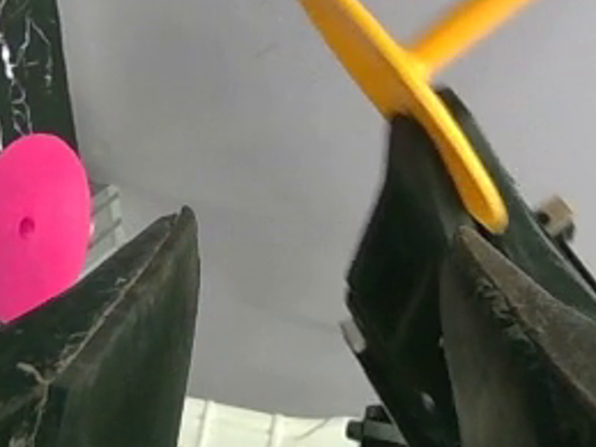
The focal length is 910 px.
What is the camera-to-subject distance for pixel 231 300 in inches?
36.47

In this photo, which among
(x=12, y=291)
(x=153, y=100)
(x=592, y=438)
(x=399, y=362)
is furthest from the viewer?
(x=153, y=100)

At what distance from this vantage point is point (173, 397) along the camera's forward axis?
0.431ft

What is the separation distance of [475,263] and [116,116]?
795 millimetres

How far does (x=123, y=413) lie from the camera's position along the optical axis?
100 mm

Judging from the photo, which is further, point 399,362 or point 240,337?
point 240,337

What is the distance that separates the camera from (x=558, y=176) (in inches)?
29.31

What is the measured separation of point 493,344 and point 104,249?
85.0 cm

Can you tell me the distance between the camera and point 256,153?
84.3 centimetres

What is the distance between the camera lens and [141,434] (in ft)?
0.363

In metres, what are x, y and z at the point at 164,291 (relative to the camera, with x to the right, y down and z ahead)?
(-0.018, 0.009, 0.122)

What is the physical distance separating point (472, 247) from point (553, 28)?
615 millimetres

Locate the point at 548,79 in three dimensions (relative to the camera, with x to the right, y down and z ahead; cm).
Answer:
(20.3, -11.6, 71.3)

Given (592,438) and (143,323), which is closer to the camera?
(592,438)

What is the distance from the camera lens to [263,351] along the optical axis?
0.940m

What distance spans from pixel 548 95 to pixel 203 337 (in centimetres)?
44.3

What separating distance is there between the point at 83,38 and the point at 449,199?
27.38 inches

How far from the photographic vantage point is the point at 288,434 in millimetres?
633

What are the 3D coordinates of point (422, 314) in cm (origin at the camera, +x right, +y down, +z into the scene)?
(3.4, 2.4, 24.8)

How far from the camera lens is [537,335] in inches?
3.68

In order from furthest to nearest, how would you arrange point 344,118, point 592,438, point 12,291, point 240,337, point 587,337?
point 240,337 > point 344,118 > point 12,291 > point 587,337 > point 592,438

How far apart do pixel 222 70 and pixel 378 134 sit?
15.6 cm

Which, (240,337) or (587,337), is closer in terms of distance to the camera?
(587,337)
